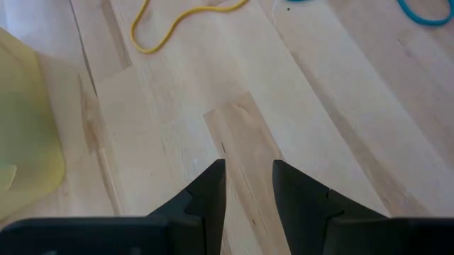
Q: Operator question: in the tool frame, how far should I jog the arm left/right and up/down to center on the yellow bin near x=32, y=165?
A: Shift 16.5 cm left and 3.2 cm down.
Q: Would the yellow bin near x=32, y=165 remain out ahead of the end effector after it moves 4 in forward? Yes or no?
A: No.
